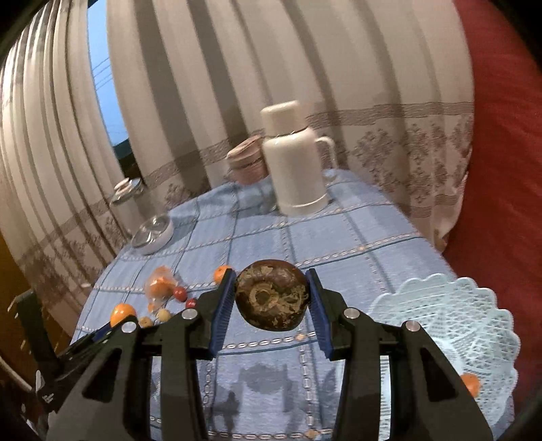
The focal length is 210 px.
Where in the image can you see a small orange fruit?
(471, 384)

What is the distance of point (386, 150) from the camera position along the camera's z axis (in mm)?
644

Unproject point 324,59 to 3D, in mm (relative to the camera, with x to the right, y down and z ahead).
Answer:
(172, -497, 476)

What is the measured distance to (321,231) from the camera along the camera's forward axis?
0.397 meters

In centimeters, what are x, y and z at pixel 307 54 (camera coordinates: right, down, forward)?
(12.4, -52.9, 49.0)

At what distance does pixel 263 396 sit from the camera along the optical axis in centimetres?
17.7

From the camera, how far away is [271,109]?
1.222ft

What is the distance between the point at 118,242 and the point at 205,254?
1.632 feet

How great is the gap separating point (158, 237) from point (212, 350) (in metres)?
0.540

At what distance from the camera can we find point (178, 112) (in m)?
0.557

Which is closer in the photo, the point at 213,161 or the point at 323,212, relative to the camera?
the point at 323,212

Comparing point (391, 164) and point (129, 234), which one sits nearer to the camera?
point (129, 234)

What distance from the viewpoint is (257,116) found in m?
0.545

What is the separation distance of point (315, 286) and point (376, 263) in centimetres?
24.1

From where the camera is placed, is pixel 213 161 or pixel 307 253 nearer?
pixel 307 253

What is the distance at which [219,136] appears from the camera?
0.578m

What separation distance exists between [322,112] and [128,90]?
2.108ft

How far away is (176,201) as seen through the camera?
69.4 centimetres
